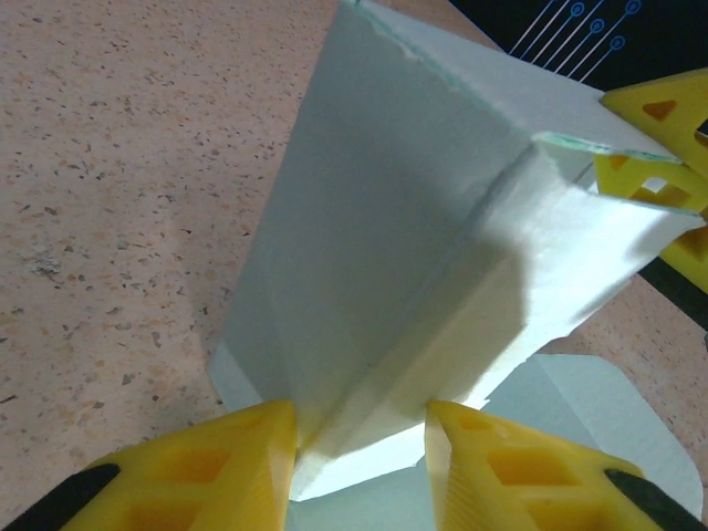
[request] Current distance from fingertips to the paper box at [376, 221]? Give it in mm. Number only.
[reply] 49
